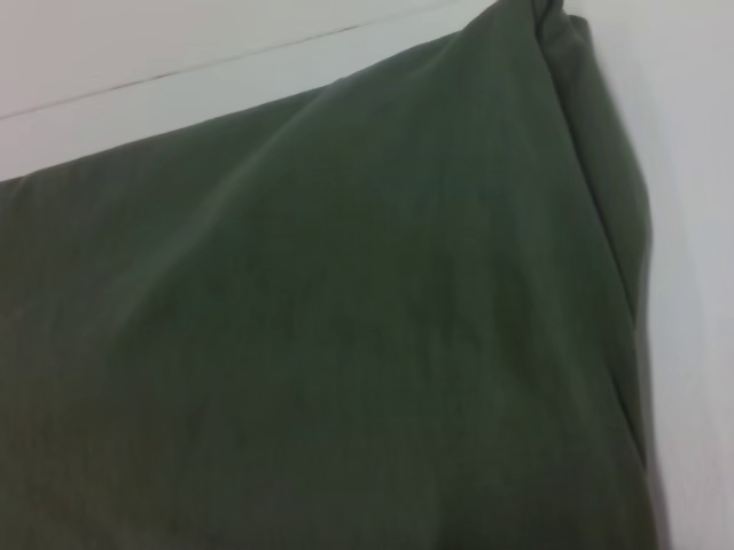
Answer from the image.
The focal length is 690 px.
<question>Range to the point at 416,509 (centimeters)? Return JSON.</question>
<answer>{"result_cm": 22.1}</answer>
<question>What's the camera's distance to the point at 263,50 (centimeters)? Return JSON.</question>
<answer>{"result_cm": 36.7}</answer>
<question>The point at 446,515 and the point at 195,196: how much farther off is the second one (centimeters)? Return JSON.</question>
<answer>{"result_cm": 11.2}</answer>
